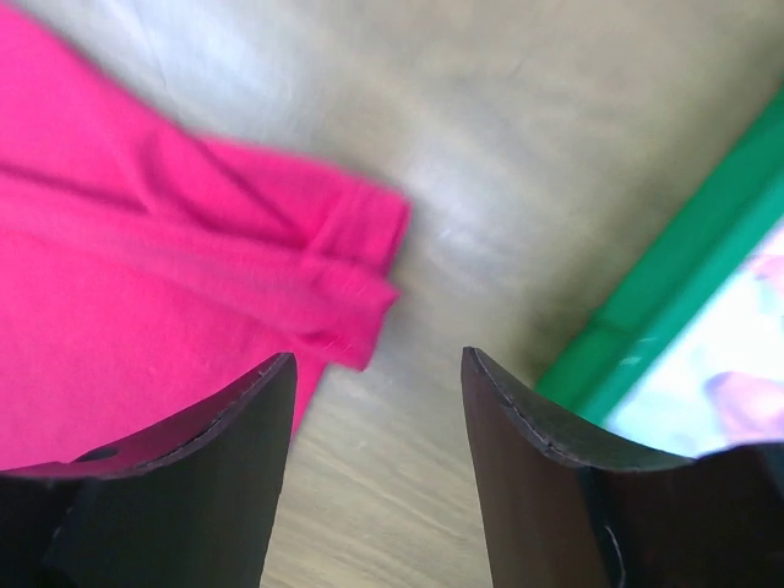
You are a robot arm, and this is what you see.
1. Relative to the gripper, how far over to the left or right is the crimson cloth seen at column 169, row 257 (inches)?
That's 3.6 in left.
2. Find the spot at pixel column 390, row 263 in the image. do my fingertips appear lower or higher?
In the image, the fingertips appear lower than the spot at pixel column 390, row 263.
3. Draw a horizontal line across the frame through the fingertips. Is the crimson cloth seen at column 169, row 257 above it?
Yes.
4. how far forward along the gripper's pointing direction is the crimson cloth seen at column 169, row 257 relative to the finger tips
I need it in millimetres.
Roughly 67 mm.
